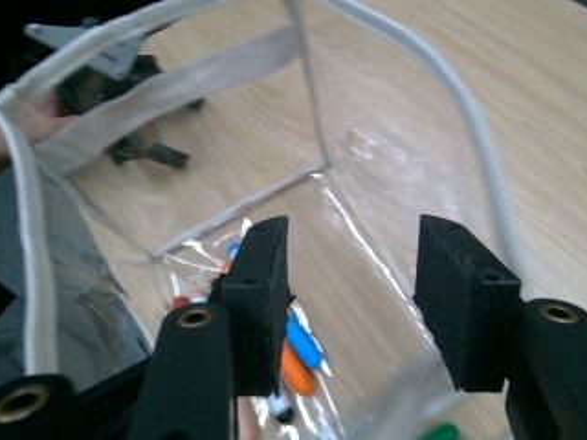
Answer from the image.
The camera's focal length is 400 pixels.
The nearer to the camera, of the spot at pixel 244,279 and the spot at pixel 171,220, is the spot at pixel 244,279.
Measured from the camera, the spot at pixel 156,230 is 41 cm away.
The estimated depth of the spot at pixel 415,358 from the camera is 31 cm.
